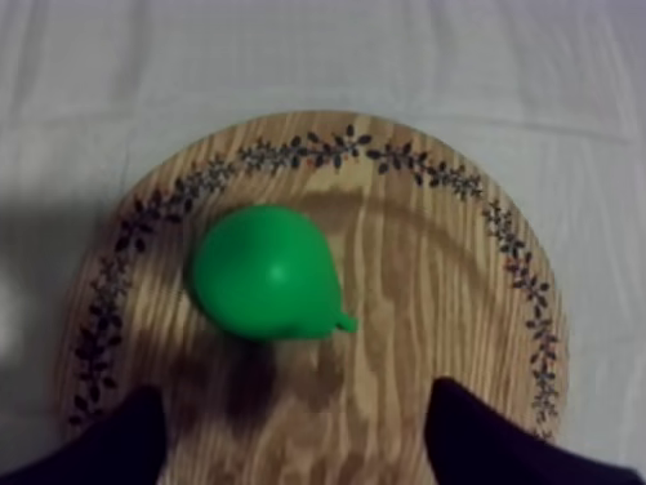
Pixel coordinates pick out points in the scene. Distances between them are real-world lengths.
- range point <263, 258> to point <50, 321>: 13.1 cm
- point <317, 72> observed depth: 31.3 cm
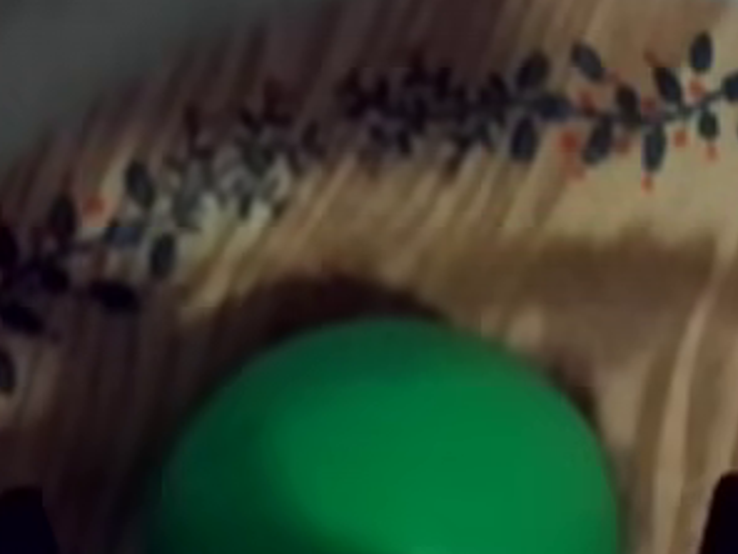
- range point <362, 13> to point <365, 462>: 7.4 cm
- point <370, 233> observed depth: 16.6 cm
